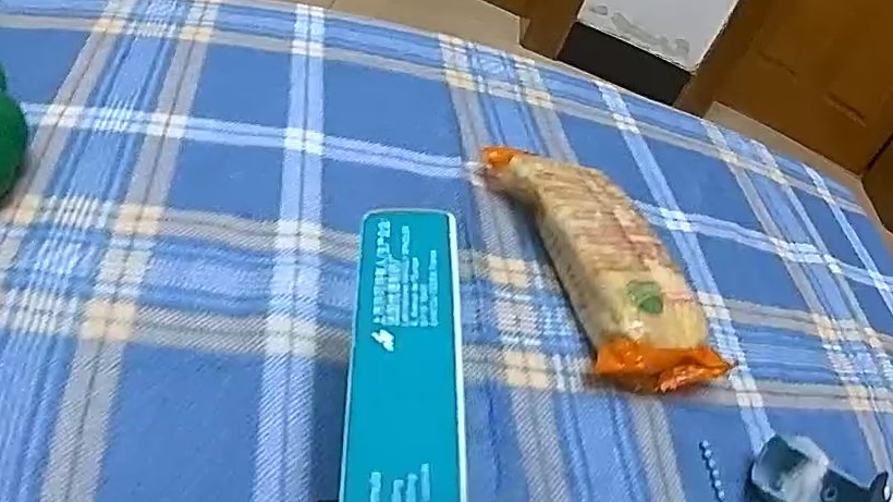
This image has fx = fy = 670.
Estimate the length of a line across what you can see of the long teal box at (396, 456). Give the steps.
True size ≈ 1.8 cm
Endpoints: (343, 456), (464, 456)
Size in the image = 464 - 343 = 121 px
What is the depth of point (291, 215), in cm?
19.8
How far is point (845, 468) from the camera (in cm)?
20.4
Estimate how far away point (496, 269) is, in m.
0.209
